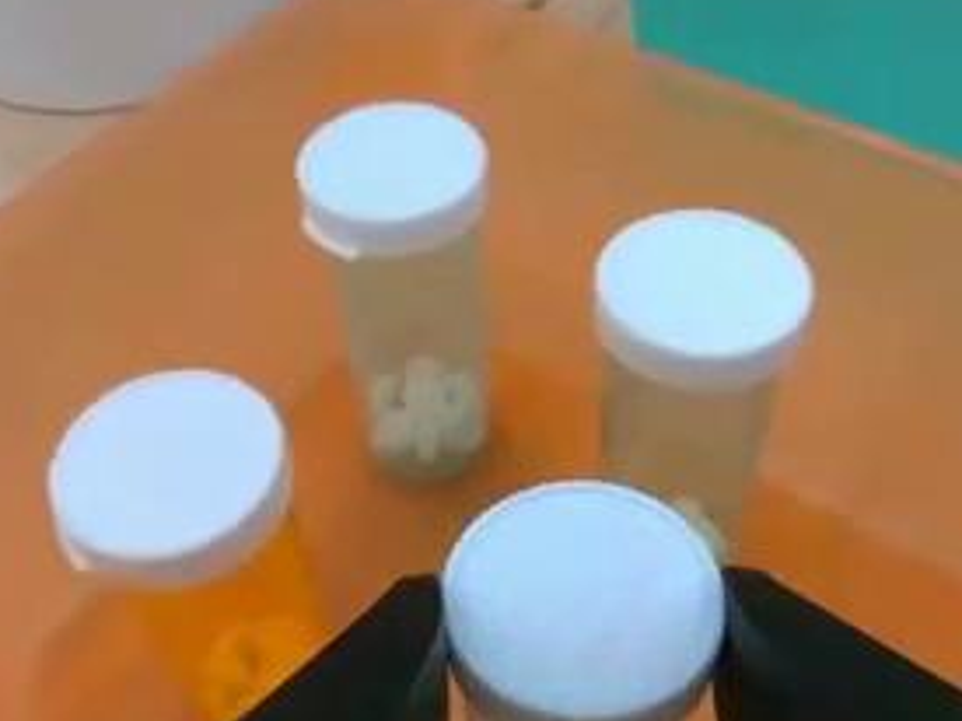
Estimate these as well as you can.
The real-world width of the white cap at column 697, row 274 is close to 2.6 cm.
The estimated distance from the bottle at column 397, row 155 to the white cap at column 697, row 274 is 4.6 cm.
